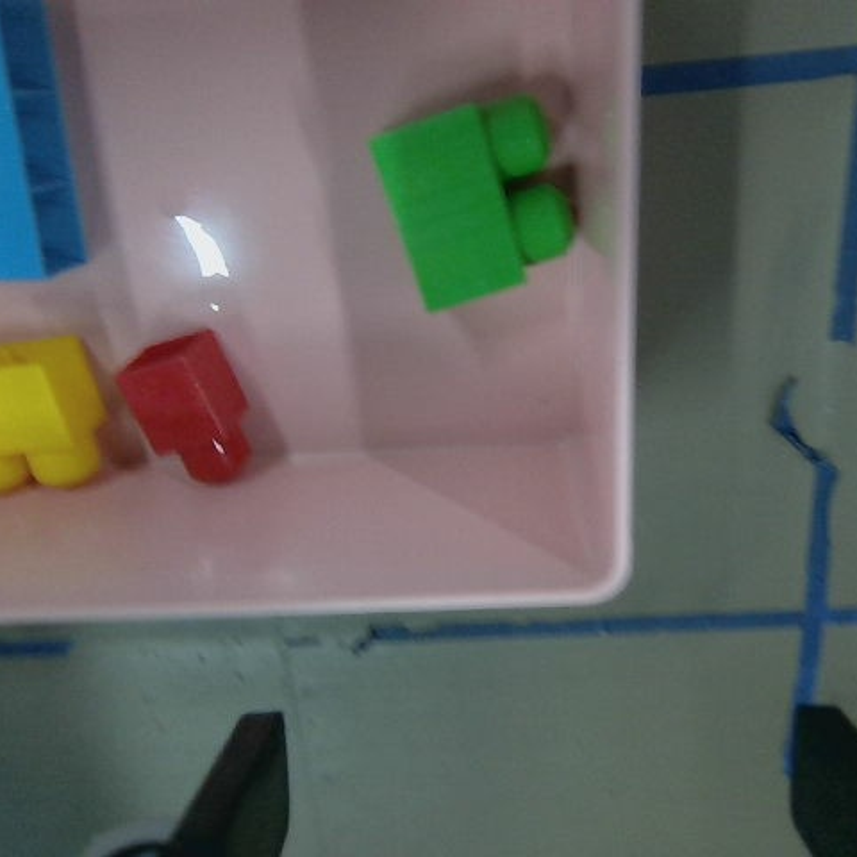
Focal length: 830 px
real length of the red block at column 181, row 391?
0.062m.
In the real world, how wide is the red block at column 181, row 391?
0.040m.
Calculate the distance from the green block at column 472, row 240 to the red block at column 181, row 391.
0.129m.
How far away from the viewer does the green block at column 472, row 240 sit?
0.283m.
